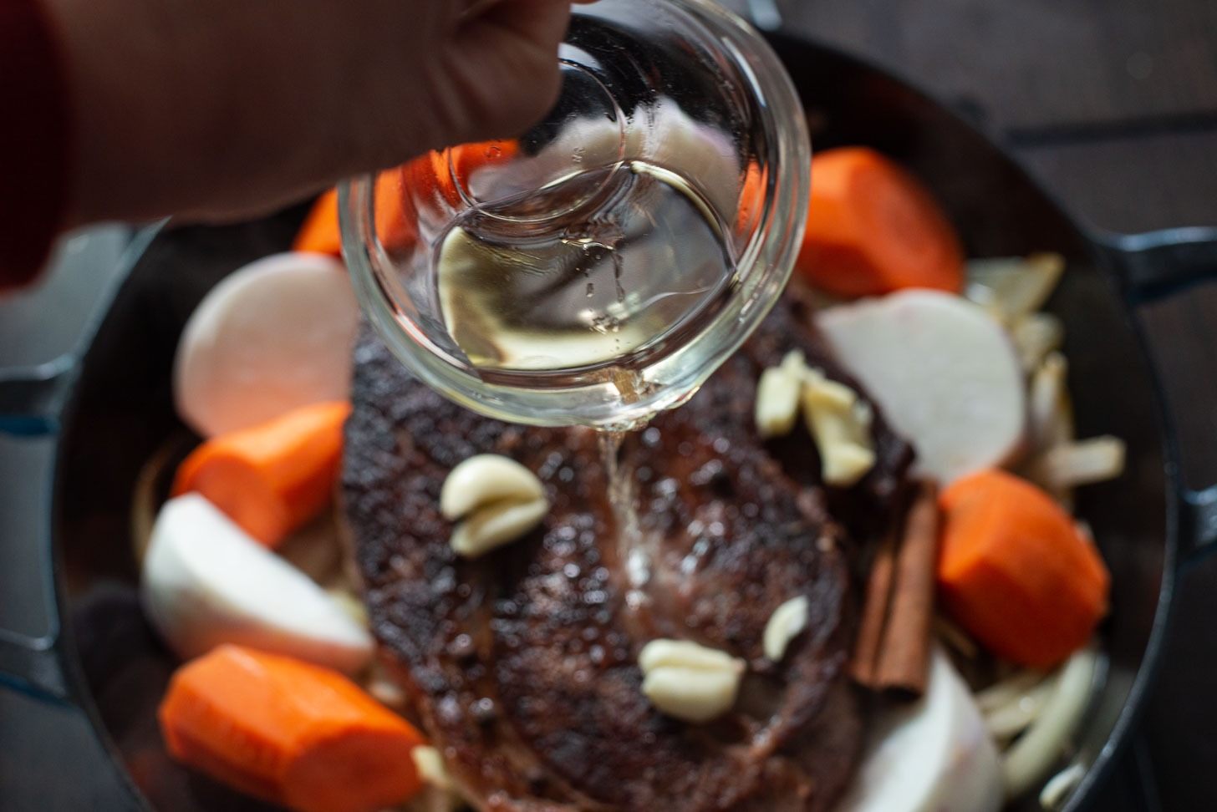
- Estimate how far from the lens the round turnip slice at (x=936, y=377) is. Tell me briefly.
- Somewhere near 0.470 meters.
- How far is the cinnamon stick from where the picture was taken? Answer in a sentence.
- That's 0.429 meters.
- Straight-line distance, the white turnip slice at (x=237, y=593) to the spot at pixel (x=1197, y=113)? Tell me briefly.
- 0.371 meters or so.
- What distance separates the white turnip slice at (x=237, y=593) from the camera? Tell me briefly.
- 0.428 meters.
